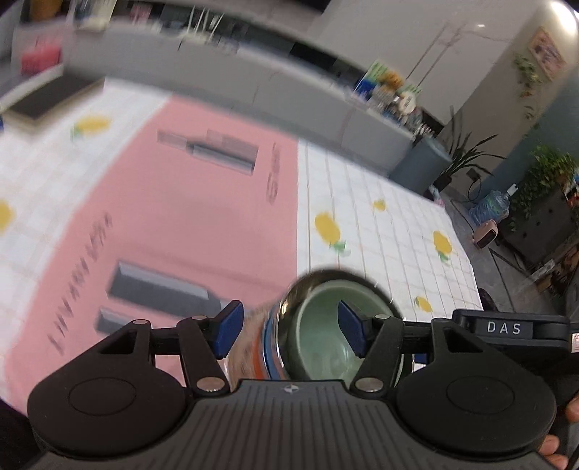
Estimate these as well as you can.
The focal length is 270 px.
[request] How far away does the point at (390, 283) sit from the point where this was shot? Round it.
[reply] 42 cm.
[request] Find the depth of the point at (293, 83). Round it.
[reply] 130 cm.
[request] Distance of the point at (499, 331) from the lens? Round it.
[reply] 12 cm.
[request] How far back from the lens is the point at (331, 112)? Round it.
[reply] 143 cm.
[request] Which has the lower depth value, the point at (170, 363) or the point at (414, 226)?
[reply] The point at (170, 363).
